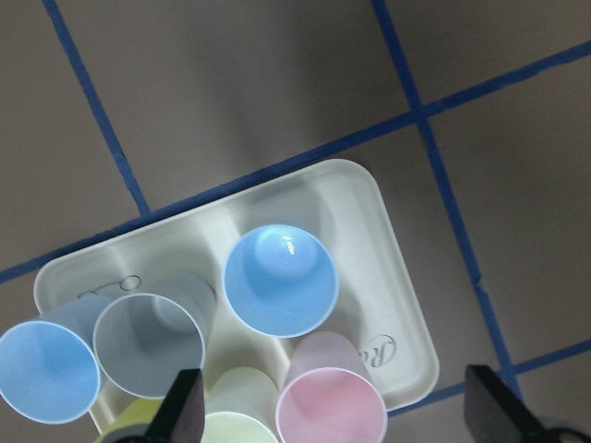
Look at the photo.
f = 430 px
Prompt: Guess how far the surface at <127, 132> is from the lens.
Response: 35cm

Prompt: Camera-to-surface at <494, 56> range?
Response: 34cm

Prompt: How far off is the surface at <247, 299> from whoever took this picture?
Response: 31cm

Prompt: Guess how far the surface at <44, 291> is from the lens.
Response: 37cm

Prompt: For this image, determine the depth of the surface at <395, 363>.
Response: 38cm

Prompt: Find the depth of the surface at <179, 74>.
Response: 34cm

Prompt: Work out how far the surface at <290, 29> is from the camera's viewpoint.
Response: 33cm

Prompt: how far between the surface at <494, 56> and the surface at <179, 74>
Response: 25cm

